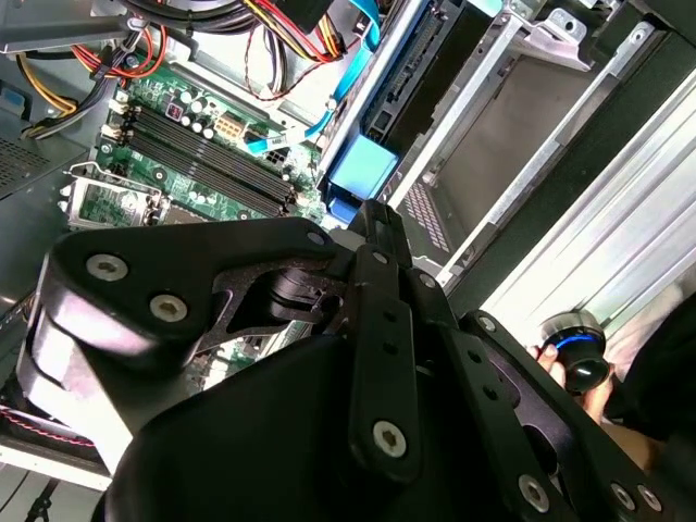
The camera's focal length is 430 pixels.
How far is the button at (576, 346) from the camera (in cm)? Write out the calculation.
Physical size: about 7.5 cm
Opposite edges: (559, 313), (597, 384)
Apparent size = sqrt((597 - 559)^2 + (384 - 313)^2) = 81 px
Distance = focal length * physical size / apparent size = 430 * 7.5 / 81 = 39.8 cm
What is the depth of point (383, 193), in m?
0.21
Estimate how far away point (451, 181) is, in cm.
32.6
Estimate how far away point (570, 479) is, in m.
0.09
